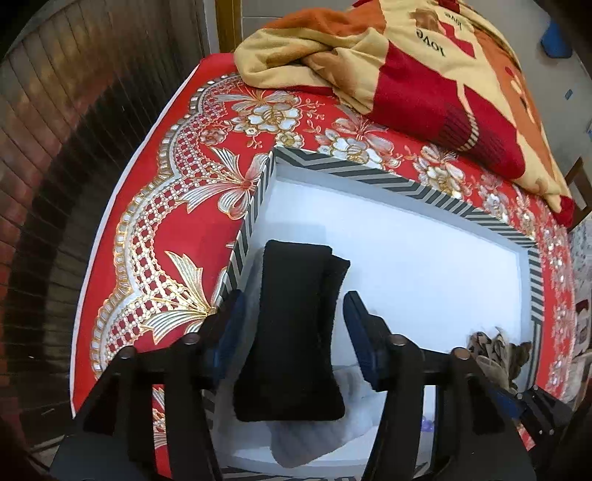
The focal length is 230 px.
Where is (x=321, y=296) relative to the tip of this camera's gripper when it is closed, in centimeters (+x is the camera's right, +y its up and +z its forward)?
(1.6, 0.6, -1.0)

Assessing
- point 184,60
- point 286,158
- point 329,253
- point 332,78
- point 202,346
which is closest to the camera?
point 202,346

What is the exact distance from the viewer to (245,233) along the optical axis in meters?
0.132

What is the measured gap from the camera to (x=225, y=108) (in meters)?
0.209

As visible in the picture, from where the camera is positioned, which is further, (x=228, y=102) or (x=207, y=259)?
(x=228, y=102)

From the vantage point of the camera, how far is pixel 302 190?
0.580 ft

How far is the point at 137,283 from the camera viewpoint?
0.470 feet

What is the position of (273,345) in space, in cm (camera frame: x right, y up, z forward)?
(-0.8, -4.5, 9.2)

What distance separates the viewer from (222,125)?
0.656ft

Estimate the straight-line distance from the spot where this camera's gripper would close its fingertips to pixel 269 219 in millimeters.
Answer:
65

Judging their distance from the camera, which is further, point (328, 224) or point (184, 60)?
point (184, 60)

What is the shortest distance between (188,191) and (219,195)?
0.029 m

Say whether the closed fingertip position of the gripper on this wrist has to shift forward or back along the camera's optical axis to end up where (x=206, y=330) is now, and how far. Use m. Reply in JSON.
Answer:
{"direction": "back", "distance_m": 0.048}

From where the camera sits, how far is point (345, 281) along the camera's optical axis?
0.517 ft

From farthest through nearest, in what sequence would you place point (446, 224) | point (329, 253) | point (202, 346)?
point (446, 224) → point (329, 253) → point (202, 346)

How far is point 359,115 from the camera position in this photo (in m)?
0.224

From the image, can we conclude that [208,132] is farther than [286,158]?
Yes

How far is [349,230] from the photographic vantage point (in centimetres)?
17.1

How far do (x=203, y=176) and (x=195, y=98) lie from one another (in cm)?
12.8

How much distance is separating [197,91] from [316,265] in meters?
0.257

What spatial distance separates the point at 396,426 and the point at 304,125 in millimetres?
236

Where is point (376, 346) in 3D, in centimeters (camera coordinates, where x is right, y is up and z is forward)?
(3.1, -3.8, 7.4)

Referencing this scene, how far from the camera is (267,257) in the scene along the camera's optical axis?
127mm

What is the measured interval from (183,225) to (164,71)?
0.356 metres

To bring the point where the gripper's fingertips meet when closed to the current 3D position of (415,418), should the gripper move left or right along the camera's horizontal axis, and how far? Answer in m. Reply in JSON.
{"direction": "right", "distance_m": 0.033}

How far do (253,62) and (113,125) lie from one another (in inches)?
8.75

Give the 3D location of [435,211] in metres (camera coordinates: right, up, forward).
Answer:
(0.128, 0.028, 0.175)
